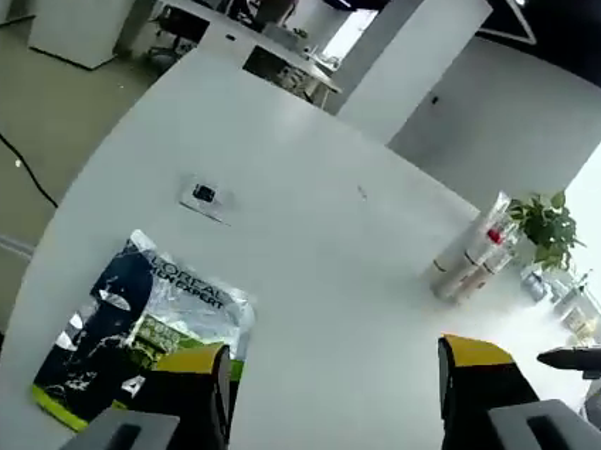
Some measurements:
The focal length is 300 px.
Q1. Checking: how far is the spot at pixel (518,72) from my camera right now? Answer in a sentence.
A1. From where the picture was taken, the spot at pixel (518,72) is about 90.1 inches away.

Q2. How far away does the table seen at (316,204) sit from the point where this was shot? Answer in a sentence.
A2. The distance from the camera to the table seen at (316,204) comes out to 17.4 inches.

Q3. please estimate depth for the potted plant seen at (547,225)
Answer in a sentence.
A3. The depth of the potted plant seen at (547,225) is 33.6 inches.

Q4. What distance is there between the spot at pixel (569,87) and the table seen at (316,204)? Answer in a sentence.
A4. The spot at pixel (569,87) and the table seen at (316,204) are 123.7 inches apart.

